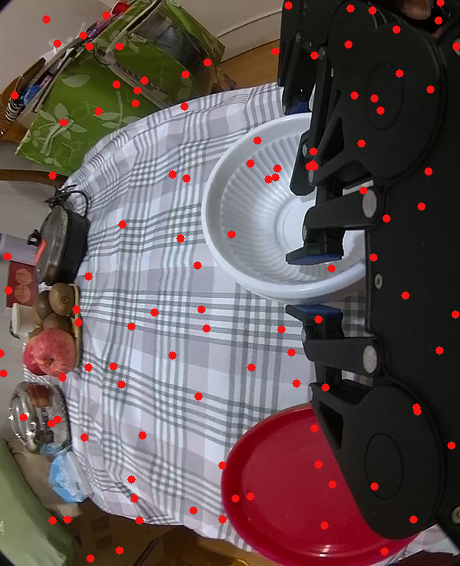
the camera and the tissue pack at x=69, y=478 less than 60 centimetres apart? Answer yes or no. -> Yes.
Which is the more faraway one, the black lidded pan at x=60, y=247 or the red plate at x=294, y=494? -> The black lidded pan.
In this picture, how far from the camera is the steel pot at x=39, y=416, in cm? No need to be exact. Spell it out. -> Thirty-five centimetres.
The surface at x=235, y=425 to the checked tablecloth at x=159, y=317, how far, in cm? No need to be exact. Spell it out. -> Fifteen centimetres.
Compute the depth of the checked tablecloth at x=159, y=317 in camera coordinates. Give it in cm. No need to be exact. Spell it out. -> Thirty centimetres.
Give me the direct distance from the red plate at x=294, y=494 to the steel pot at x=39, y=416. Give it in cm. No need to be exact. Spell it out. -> Forty-six centimetres.
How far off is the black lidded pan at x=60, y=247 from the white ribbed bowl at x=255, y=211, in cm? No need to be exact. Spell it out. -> Thirty-eight centimetres.
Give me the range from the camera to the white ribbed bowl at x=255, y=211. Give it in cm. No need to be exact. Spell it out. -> Twenty centimetres.
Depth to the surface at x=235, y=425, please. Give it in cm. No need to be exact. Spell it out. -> Twenty-three centimetres.
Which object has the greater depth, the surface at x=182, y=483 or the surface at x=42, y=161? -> The surface at x=42, y=161.
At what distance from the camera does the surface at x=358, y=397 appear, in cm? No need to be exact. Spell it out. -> Seven centimetres.
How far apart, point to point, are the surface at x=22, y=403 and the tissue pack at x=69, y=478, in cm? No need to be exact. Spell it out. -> Seventeen centimetres.
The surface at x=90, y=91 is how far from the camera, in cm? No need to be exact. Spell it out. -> Thirty-four centimetres.
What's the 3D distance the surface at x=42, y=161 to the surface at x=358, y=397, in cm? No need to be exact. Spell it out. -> Eighty-three centimetres.
